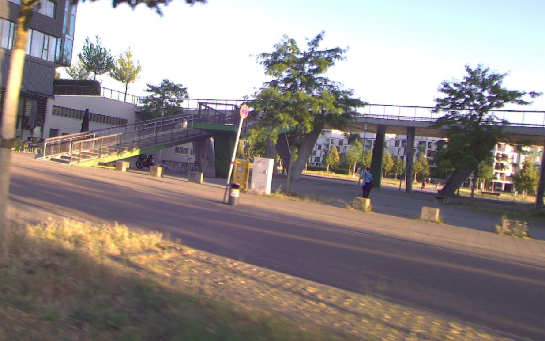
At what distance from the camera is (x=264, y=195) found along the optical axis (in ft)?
58.9

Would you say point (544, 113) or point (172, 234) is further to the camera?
point (544, 113)

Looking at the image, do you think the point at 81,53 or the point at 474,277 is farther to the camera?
the point at 81,53

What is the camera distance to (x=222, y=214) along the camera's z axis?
12035 mm

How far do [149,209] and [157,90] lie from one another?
107 feet

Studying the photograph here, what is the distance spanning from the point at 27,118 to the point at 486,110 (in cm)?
3857

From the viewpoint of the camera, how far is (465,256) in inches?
409

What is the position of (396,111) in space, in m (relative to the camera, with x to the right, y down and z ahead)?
(10.59, -5.00, 39.52)

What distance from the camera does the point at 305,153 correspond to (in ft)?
143

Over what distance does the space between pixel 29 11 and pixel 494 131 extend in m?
32.0

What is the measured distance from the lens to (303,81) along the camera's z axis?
19241 mm

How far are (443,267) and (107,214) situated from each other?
7149 mm

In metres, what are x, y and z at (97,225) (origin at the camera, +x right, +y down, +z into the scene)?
(-3.49, 1.06, 8.34)

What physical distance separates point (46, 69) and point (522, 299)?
142 ft

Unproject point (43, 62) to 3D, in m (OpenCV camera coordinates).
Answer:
(-22.23, -10.08, 39.84)

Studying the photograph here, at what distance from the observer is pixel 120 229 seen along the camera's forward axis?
8257mm

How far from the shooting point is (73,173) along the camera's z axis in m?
18.1

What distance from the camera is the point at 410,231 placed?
1316 cm

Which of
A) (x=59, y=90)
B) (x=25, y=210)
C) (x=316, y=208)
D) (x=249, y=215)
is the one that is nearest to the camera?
(x=25, y=210)

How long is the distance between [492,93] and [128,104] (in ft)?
124

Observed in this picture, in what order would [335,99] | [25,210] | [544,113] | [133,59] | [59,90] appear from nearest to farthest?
1. [25,210]
2. [335,99]
3. [544,113]
4. [59,90]
5. [133,59]

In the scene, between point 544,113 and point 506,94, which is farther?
point 544,113

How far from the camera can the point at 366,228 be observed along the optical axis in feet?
41.9
